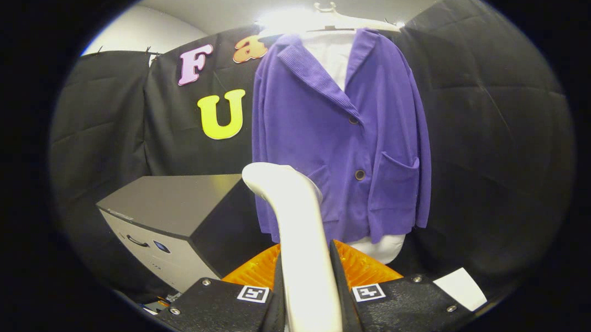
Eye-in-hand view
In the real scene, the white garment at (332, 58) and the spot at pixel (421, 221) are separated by 48 centimeters, point to point.
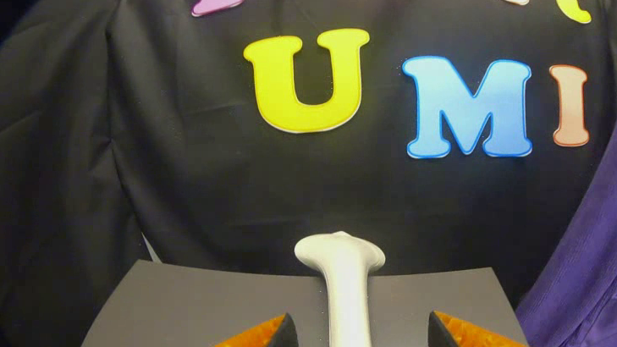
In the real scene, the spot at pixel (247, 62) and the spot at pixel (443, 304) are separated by 72 centimeters, point to point.
